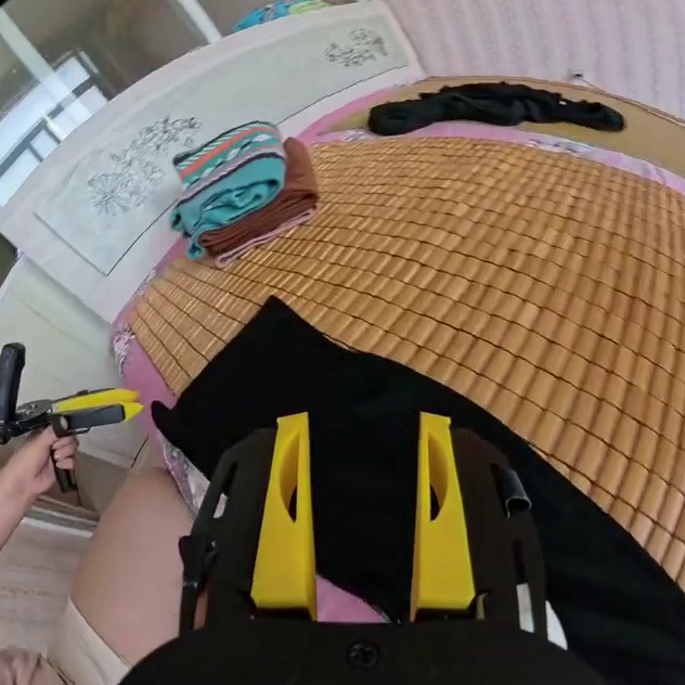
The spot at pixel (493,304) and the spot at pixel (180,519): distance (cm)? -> 46.7
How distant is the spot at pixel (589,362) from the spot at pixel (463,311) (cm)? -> 14.8
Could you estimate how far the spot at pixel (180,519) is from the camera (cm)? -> 31.5
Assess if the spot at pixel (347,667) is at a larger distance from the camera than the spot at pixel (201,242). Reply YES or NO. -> NO
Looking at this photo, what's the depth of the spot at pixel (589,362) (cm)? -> 24.6
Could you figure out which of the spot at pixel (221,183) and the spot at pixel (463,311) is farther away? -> spot at pixel (221,183)
